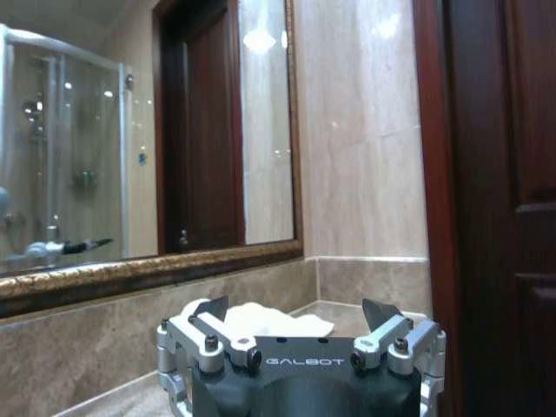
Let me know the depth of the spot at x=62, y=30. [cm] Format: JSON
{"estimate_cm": 167.0}
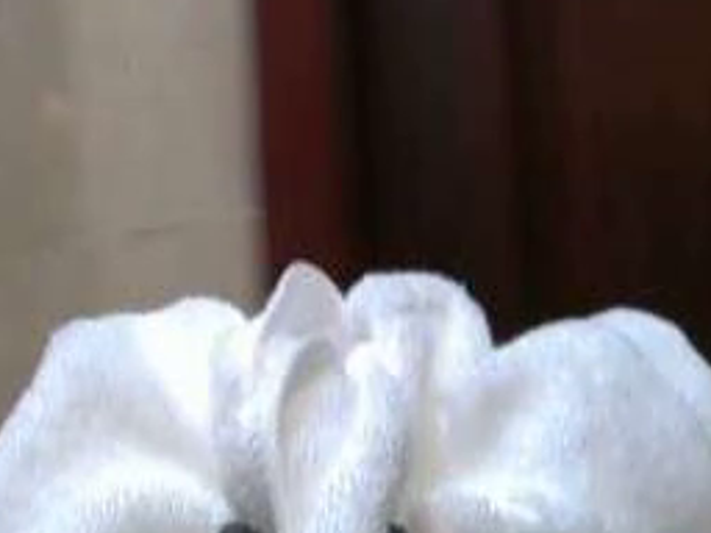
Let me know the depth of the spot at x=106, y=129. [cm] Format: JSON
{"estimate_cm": 79.0}
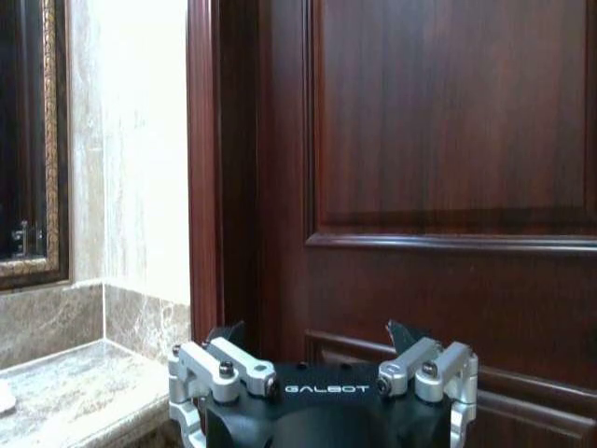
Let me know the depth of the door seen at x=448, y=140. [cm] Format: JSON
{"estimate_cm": 44.2}
